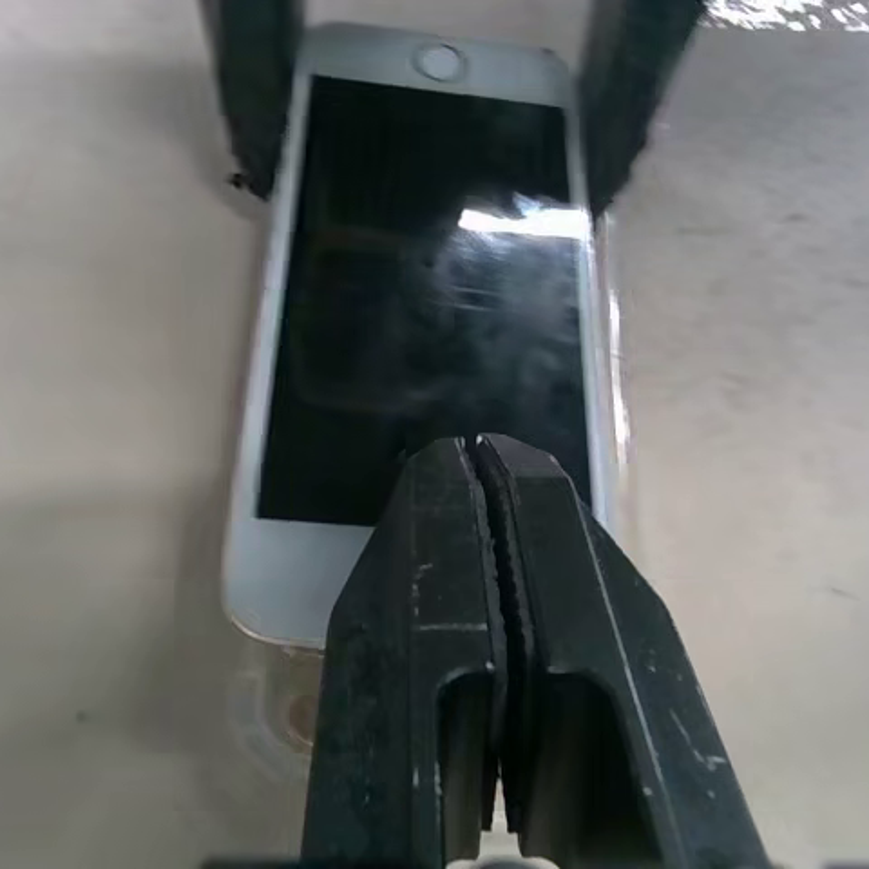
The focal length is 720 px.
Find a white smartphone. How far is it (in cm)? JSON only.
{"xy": [431, 308], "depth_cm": 11.6}
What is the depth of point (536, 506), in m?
0.07
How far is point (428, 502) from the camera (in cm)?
7.3
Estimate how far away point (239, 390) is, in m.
0.12
